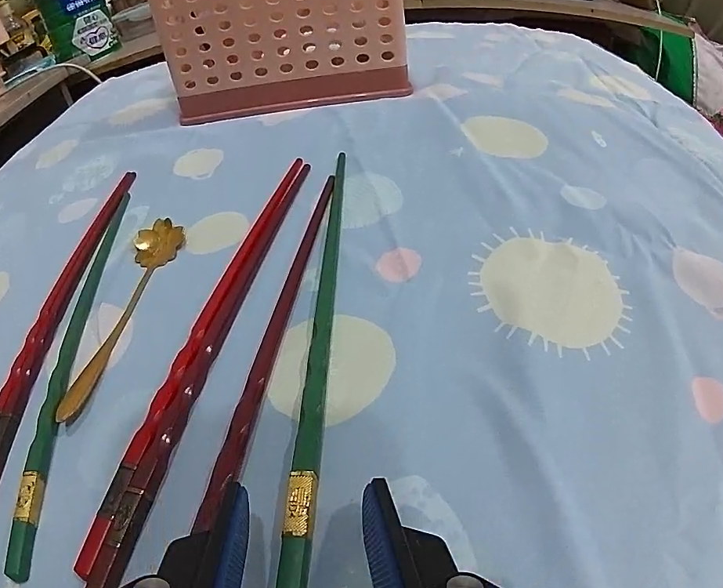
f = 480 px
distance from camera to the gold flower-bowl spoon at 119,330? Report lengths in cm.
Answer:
18.9 centimeters
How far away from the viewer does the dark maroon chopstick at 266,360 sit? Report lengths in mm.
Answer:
167 millimeters
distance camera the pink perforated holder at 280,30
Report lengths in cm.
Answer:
31.7 centimeters
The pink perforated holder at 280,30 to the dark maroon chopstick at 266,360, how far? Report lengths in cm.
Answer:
26.7 centimeters
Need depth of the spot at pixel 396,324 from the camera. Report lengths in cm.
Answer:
17.6 centimeters
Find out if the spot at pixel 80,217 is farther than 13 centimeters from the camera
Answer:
yes
